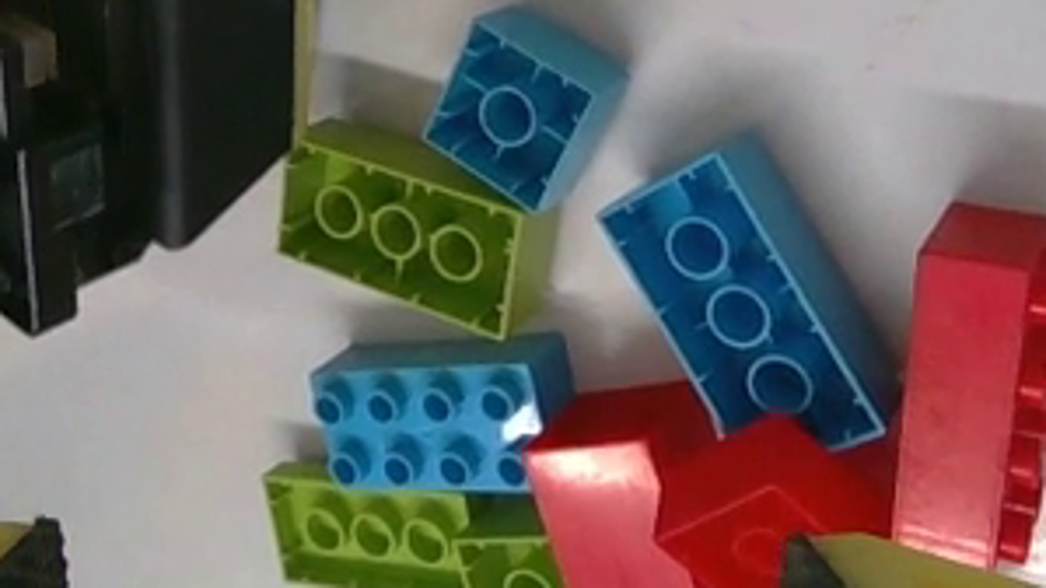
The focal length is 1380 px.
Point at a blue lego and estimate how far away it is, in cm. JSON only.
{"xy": [529, 99], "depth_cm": 29.1}
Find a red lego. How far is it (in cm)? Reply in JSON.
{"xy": [988, 271], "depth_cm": 24.1}
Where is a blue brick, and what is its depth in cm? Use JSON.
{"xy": [771, 334], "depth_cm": 27.9}
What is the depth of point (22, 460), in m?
0.442
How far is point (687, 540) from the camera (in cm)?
26.8
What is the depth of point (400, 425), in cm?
33.2
